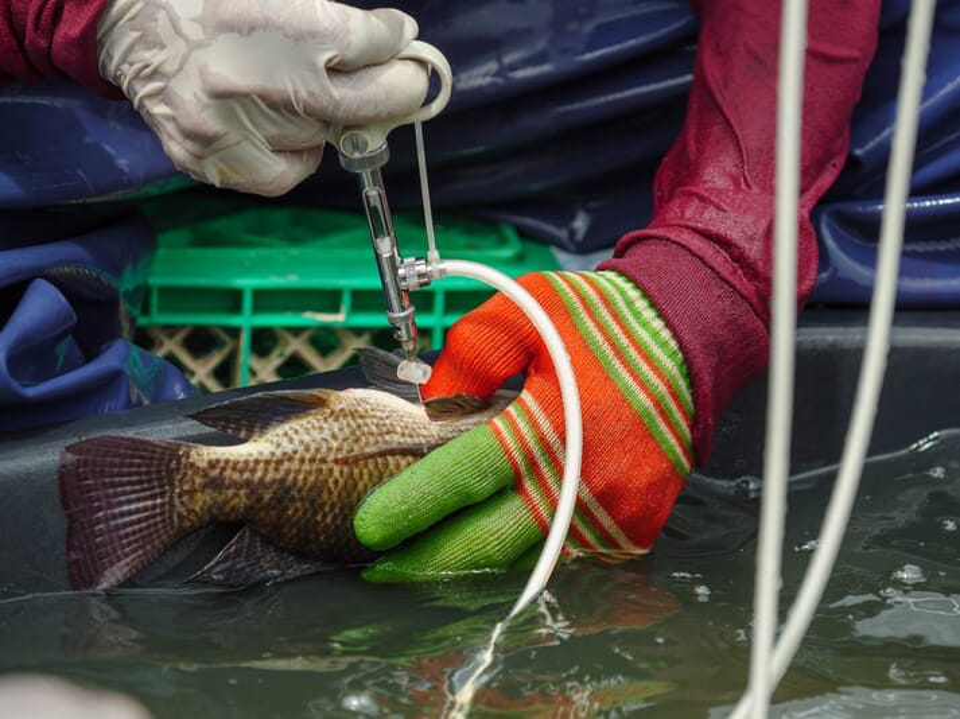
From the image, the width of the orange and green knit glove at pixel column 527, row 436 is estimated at 12.0 cm.
